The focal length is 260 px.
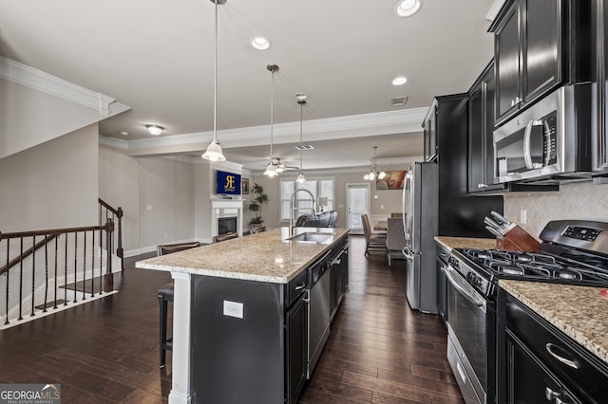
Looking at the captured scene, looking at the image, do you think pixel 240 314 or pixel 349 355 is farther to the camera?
pixel 349 355

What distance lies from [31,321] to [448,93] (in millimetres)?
5433

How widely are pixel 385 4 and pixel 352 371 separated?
2709mm

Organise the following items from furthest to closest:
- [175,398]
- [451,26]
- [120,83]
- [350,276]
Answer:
[350,276]
[120,83]
[451,26]
[175,398]

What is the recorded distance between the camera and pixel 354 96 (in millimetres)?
3369

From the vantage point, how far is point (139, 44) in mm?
2316

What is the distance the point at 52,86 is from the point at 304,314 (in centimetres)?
389

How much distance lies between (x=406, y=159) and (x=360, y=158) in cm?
161

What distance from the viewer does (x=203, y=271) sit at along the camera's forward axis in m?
1.45

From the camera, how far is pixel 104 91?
3318mm

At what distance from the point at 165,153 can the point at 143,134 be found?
52cm

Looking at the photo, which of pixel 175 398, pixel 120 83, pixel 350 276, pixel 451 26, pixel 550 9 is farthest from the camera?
pixel 350 276

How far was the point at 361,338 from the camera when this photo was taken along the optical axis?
240 cm

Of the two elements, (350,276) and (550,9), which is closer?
(550,9)

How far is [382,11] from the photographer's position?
191cm

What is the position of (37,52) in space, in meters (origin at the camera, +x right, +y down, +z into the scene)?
(-2.59, -1.46, 2.49)

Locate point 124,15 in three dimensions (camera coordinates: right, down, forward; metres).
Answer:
(-1.38, -1.44, 1.97)

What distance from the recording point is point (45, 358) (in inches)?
80.9

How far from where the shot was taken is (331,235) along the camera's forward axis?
9.77 ft

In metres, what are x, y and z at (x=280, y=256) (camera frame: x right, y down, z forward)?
(-0.17, 0.39, 1.83)

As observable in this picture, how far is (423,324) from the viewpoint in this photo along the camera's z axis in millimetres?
2674

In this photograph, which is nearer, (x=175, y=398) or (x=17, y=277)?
(x=175, y=398)

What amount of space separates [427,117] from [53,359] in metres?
4.59
